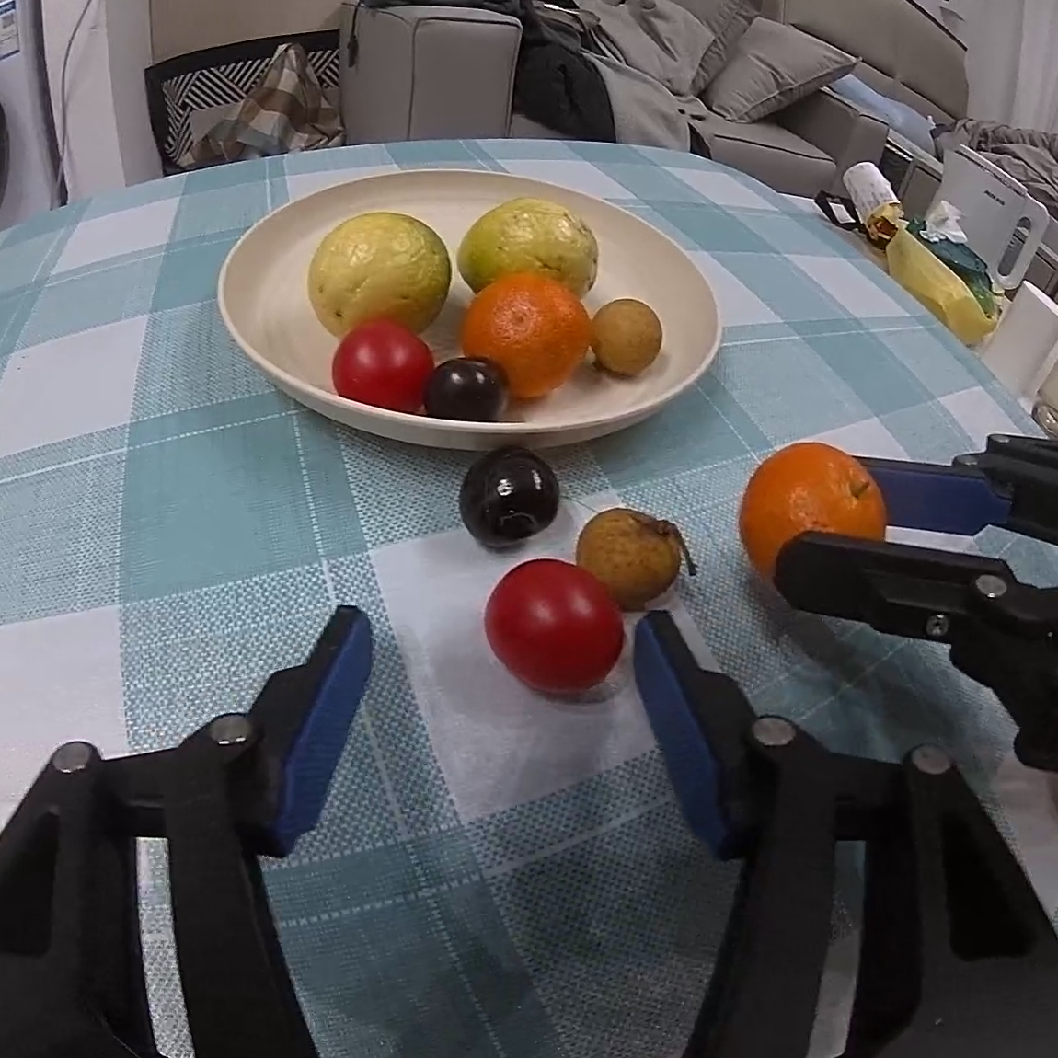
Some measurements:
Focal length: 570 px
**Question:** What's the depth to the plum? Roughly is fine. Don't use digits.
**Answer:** Six inches.

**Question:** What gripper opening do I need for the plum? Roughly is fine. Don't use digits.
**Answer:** One inch.

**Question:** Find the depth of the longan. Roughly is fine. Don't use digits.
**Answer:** Five inches.

